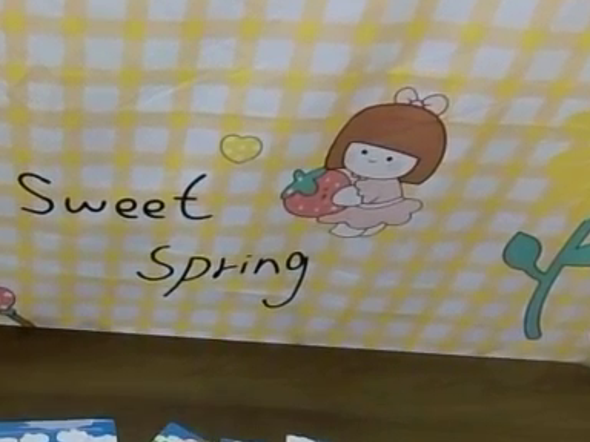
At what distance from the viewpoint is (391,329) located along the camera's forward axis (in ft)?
2.604

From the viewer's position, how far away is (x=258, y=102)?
569mm

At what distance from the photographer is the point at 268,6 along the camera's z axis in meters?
0.515

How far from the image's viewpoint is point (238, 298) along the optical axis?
73.5 centimetres

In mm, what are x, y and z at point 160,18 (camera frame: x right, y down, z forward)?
(-89, -148, 496)

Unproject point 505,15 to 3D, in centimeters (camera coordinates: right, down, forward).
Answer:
(13.6, -15.3, 56.5)

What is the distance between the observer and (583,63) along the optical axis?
0.598 m

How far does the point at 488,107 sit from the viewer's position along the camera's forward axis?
2.015 feet

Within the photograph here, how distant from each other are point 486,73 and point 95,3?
0.286m

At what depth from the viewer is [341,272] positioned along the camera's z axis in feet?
2.381

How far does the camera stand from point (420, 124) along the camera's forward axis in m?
0.616

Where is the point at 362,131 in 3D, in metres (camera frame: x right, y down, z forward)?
(0.048, -0.076, 0.617)

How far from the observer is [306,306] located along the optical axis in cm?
75.7
